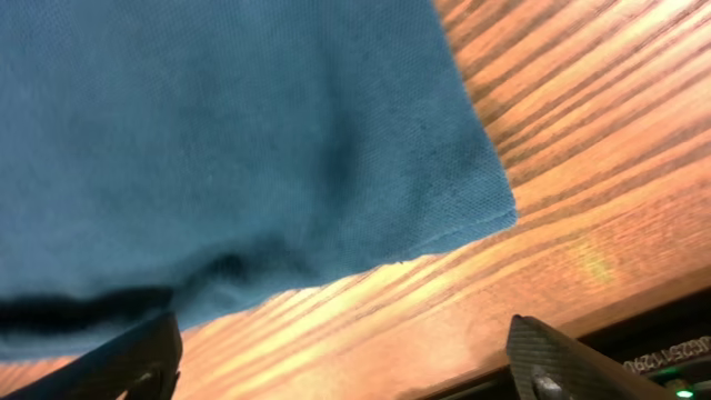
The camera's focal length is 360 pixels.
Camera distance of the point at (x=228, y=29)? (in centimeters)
I'd estimate 9.6 centimeters.
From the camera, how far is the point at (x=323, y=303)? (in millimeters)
Close to 177 millimeters.
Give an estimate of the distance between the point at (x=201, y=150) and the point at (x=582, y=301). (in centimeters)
Just about 18.8 centimeters.
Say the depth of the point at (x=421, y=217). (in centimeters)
About 12.9 centimeters from the camera.
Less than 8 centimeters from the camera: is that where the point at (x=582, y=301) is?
no
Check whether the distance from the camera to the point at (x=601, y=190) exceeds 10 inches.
no
